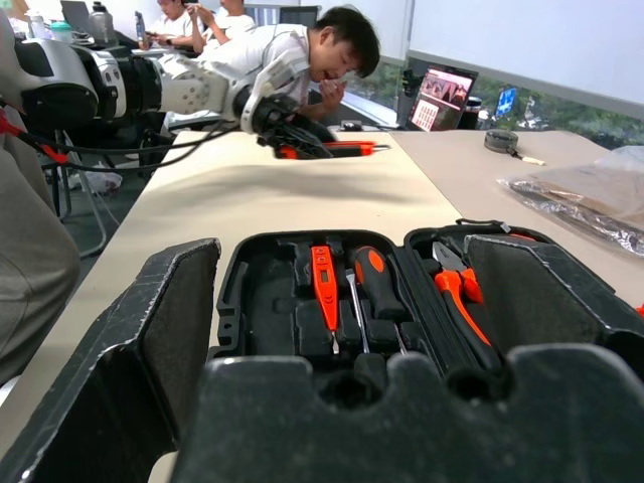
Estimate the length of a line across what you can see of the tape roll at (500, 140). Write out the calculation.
Physical span: about 5.5 cm
Endpoints: (485, 138), (517, 143)
Apparent span = sqrt((517 - 485)^2 + (143 - 138)^2) = 32 px
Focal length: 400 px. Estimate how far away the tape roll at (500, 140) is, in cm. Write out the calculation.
Depth = focal length * physical span / apparent span = 400 * 5.5 / 32 = 68.8 cm
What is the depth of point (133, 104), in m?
0.404
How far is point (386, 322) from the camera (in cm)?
27.0
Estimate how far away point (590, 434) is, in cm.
4.0
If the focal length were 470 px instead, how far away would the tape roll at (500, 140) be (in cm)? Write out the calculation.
Depth = focal length * physical span / apparent span = 470 * 5.5 / 32 = 80.8 cm
